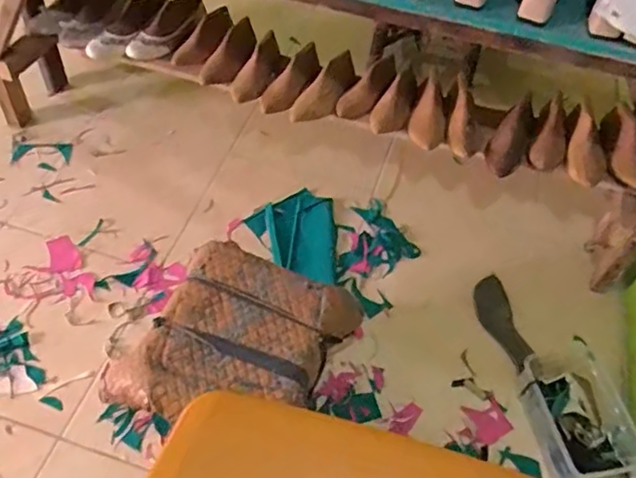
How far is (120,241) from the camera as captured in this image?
1369 millimetres

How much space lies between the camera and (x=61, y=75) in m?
1.60

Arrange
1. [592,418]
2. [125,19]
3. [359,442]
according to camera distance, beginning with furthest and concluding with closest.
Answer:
[125,19], [592,418], [359,442]

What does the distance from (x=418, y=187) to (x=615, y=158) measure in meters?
0.44

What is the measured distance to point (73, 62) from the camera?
1.55 m

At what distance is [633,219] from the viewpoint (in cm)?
118.5

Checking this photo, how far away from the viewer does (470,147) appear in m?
1.28

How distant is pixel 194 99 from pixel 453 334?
0.94m

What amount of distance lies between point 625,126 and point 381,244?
1.896ft

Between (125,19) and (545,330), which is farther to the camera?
(125,19)

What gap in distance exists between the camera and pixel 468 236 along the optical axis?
1.38 m

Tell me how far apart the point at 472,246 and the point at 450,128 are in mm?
278

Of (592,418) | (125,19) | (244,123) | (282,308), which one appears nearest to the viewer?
(282,308)

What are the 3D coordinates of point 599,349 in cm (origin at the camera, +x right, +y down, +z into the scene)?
(57.5, 22.5, 121.1)

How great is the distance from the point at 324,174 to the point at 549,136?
1.760ft

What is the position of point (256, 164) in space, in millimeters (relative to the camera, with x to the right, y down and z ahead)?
(-155, -187, 1496)

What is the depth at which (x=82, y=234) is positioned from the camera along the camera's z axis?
137.9cm

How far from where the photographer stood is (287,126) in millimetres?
1528

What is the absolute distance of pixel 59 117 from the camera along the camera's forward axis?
5.288 ft

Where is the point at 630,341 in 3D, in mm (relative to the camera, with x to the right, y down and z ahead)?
(642, 210, 1218)

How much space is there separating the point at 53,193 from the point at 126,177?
176 mm

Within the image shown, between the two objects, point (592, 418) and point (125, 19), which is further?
point (125, 19)

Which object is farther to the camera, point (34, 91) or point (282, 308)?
point (34, 91)
